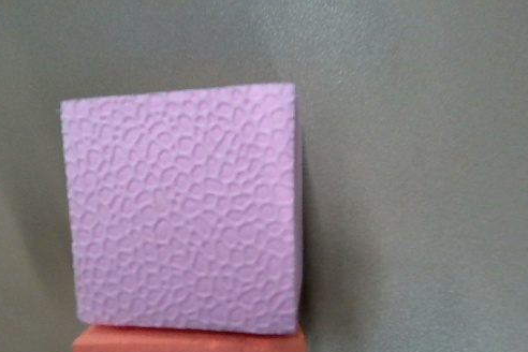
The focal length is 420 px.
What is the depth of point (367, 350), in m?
0.161
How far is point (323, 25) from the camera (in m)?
0.150
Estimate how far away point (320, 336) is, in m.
0.164
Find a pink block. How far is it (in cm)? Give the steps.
Position in the image: (186, 177)
Edge pixels: (177, 91), (196, 328)
Size in pixels = √((196 - 177)² + (328 - 91)²) = 238 px
True size ≈ 5.9 cm
Distance = focal length · true size / size in pixels = 420 · 5.9 / 238 = 10.4 cm
